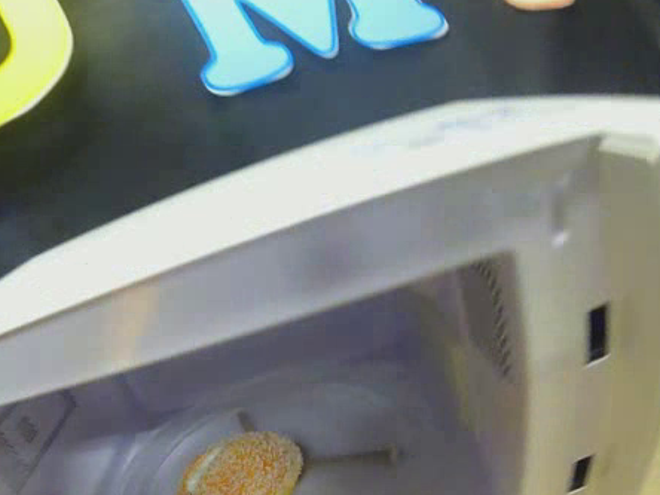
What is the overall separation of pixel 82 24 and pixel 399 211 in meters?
0.532

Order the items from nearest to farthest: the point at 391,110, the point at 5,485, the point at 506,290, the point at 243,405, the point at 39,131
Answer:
1. the point at 506,290
2. the point at 5,485
3. the point at 243,405
4. the point at 39,131
5. the point at 391,110

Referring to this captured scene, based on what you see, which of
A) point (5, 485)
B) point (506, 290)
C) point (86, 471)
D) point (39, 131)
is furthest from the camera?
point (39, 131)

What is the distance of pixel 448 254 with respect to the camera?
0.423 feet

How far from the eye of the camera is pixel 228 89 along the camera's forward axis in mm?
517

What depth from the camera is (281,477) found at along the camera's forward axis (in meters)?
0.266

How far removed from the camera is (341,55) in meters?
0.544

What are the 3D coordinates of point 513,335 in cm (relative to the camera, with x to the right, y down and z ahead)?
(6.5, 2.9, 15.3)

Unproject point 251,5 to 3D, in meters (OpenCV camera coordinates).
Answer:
(-0.061, -0.329, 0.500)

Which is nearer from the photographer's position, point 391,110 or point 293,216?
point 293,216

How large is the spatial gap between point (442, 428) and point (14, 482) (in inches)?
11.32

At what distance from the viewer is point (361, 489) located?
0.843 ft

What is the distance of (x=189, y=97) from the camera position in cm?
51.3

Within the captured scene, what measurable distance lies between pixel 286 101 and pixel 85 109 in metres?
0.232

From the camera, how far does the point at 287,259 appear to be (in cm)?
12.7

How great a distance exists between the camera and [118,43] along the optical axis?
1.566 feet

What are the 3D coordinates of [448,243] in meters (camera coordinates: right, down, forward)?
(0.033, -0.002, 0.128)

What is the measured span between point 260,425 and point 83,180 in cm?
37.9

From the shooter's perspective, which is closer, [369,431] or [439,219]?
[439,219]

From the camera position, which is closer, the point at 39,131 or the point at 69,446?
the point at 69,446

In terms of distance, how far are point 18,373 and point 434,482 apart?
233 millimetres

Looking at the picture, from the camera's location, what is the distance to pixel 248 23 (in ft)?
1.651
